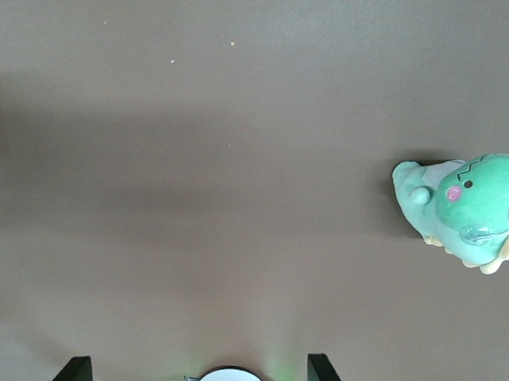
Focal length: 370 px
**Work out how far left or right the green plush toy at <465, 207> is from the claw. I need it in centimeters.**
27.2 centimeters right

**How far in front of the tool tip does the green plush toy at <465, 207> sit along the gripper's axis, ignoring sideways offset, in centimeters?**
23.2 centimeters

